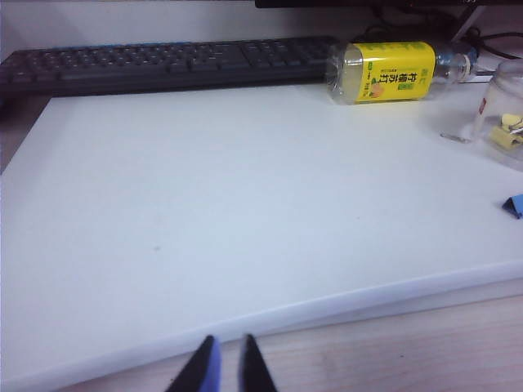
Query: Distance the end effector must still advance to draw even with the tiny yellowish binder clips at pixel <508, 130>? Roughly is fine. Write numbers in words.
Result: Twenty-six centimetres.
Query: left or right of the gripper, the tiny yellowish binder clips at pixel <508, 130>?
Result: Right.
